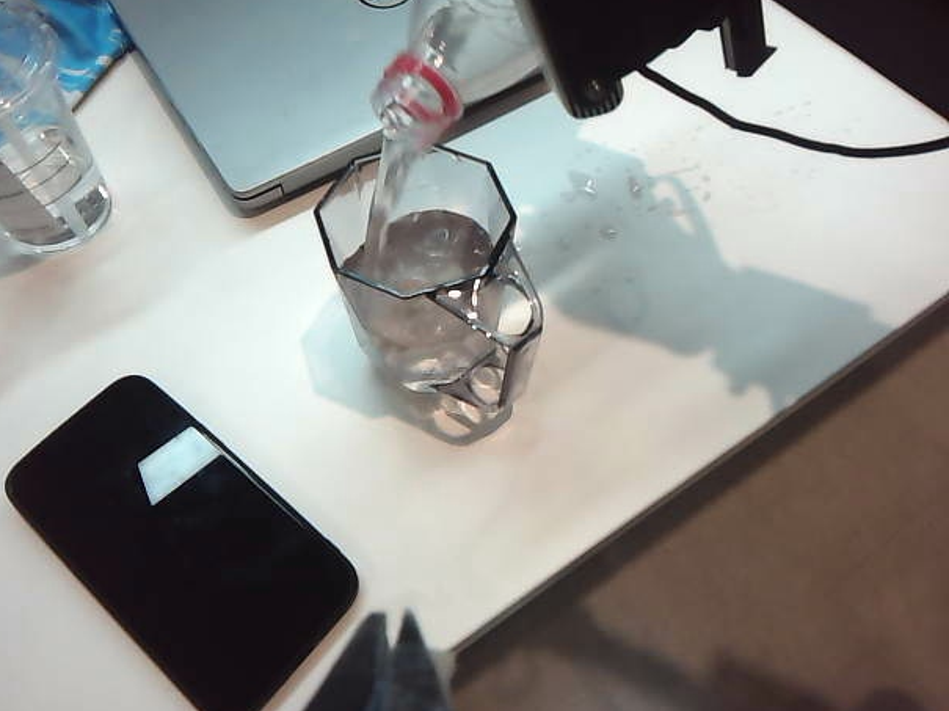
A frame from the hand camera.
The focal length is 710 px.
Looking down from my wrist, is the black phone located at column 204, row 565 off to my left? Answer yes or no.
yes

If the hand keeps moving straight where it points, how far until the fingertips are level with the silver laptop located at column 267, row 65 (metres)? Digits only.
0.421

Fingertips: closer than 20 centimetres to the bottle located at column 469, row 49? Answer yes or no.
no

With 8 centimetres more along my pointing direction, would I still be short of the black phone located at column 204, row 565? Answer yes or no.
yes

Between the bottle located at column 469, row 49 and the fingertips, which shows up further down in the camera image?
the fingertips

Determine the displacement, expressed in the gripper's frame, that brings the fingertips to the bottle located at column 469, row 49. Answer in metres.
0.011 to the right; 0.049 up; 0.234 forward

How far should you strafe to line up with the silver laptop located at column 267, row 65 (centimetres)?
11.7 to the left

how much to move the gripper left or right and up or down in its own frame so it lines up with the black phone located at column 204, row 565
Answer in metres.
0.104 to the left; 0.152 down

